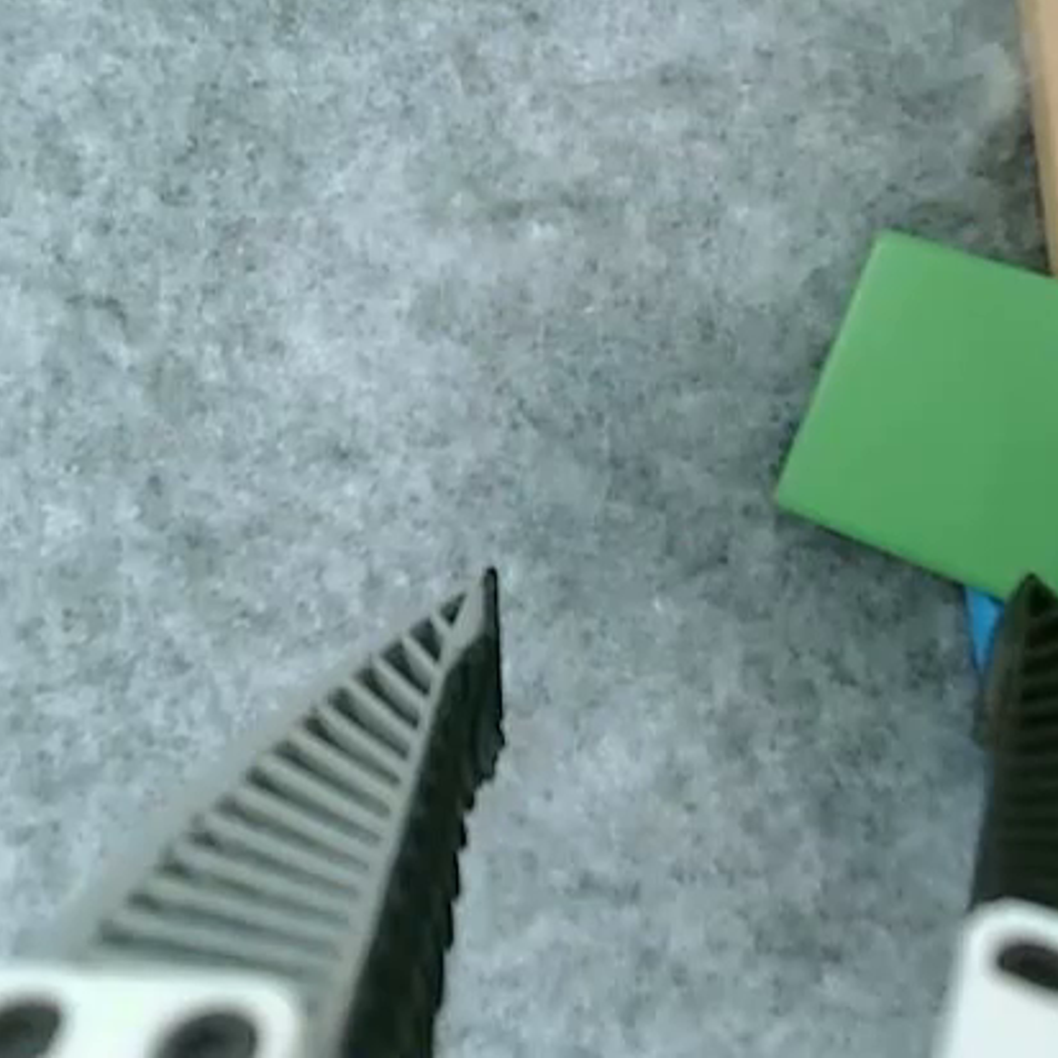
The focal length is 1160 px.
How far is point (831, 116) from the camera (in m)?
0.142
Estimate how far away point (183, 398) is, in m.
0.150
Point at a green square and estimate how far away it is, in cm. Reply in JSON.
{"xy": [984, 393], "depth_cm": 13.0}
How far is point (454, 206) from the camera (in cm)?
14.6
